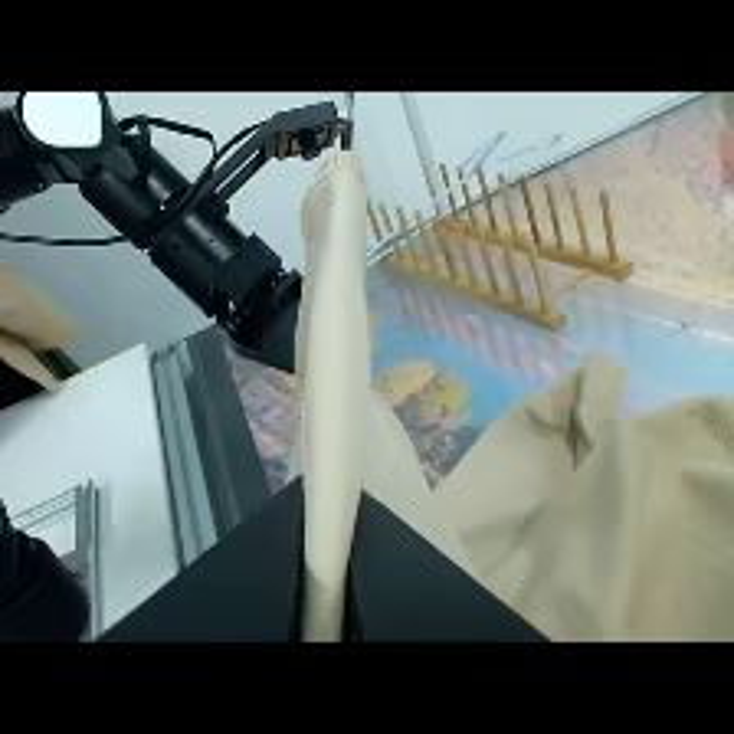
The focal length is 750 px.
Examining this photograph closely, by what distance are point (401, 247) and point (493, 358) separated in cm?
37.7

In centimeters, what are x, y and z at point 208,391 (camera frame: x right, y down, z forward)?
(-14.7, -2.0, 100.3)

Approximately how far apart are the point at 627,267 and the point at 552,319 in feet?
0.375

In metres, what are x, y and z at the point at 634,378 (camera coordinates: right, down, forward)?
(0.301, -0.027, 0.716)

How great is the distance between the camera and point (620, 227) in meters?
0.951

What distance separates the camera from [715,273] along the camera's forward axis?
800 millimetres

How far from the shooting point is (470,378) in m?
0.813

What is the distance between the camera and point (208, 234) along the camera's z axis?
1.808 feet

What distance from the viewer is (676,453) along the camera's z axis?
595 mm

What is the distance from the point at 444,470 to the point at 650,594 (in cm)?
23.2

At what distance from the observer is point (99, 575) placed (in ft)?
2.512

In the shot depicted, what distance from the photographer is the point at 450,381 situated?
82.2 centimetres

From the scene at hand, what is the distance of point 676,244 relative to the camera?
2.864 ft

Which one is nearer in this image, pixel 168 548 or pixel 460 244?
pixel 168 548

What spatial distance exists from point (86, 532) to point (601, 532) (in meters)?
0.542

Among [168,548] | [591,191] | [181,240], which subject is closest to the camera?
[181,240]

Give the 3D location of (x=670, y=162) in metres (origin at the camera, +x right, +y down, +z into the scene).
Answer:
(0.487, -0.339, 1.043)

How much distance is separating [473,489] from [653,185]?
606 mm

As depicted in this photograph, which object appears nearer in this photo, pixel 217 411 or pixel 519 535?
pixel 519 535

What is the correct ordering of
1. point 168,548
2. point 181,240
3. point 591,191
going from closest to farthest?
point 181,240 < point 168,548 < point 591,191

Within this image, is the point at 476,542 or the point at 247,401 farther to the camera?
the point at 247,401

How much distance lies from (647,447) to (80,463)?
2.235ft

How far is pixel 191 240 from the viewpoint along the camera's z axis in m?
0.550
